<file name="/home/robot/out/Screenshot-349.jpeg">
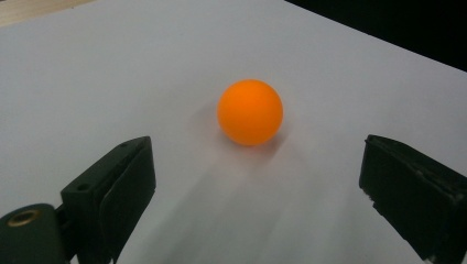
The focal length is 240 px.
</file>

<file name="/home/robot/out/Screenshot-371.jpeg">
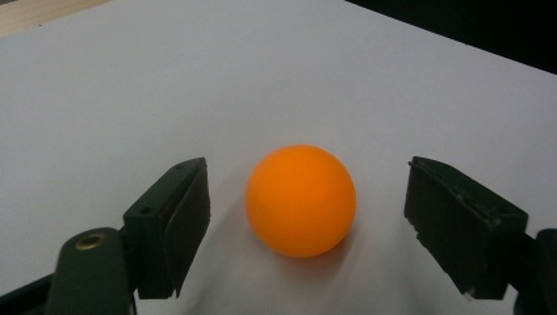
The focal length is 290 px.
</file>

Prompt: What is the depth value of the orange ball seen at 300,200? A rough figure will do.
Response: Close to 87 millimetres.

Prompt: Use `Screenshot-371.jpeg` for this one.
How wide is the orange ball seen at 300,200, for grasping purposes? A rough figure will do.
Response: roughly 36 millimetres

